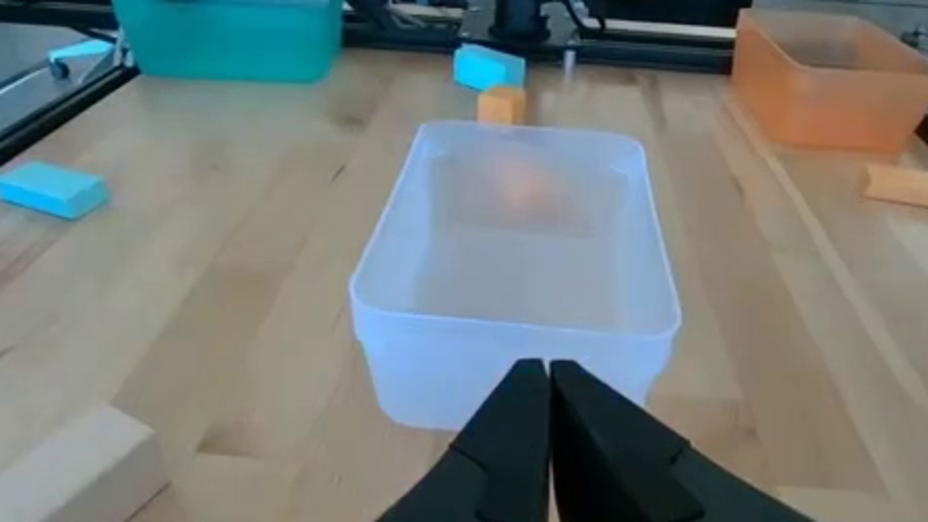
What planar nudge makes the fingers point straight at the tan block at pixel column 69, row 491? Use metres. Left by 0.158 metres and down by 0.091 metres.
How far must the jaws travel forward to reach the level of the tan block at pixel column 69, row 491? Use metres. About 0.089 metres.
